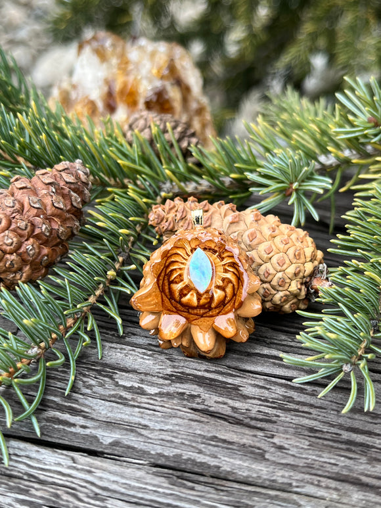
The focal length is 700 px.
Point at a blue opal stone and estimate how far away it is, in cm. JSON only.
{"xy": [200, 270], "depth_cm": 17.8}
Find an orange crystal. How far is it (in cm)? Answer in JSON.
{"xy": [135, 83], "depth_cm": 29.4}
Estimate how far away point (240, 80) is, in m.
0.389
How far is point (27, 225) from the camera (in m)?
0.182
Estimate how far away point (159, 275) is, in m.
0.181
